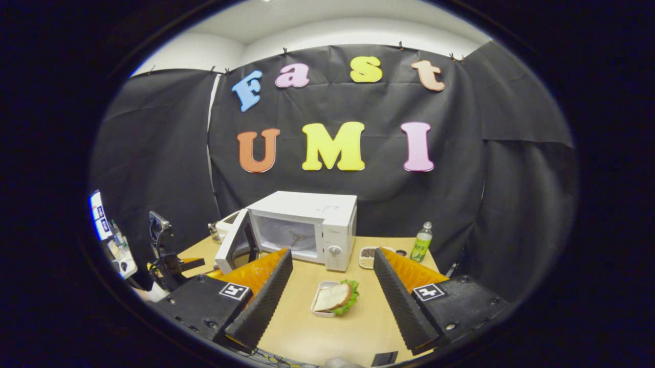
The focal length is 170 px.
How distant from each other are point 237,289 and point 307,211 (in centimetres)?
52.2

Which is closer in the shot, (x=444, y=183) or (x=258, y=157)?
(x=444, y=183)

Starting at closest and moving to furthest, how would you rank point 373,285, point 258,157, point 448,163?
point 373,285
point 448,163
point 258,157

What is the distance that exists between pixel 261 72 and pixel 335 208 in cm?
120.6

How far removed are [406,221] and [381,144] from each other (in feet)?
1.700

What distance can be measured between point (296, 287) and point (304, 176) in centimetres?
68.5

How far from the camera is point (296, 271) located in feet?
1.835

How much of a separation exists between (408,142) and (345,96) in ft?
1.539

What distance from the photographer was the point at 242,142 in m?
0.999

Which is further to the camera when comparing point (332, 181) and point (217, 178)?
point (217, 178)

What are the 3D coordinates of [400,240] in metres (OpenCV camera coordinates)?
(0.363, 0.303, 0.738)

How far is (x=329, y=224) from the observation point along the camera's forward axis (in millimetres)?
492

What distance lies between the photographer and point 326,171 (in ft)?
3.082

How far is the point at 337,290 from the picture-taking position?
1.223 feet

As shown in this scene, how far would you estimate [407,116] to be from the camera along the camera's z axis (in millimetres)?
764

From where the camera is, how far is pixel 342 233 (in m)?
0.488

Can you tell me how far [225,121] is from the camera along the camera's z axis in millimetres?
990

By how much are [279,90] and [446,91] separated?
1.064m

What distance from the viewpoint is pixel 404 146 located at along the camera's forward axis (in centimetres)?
80.2

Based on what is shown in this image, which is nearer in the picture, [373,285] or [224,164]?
[373,285]

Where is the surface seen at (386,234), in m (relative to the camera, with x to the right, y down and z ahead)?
(0.344, 0.316, 0.908)

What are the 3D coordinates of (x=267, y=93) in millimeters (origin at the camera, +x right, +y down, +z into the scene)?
(-419, -732, 879)

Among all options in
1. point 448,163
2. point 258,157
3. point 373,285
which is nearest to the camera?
point 373,285
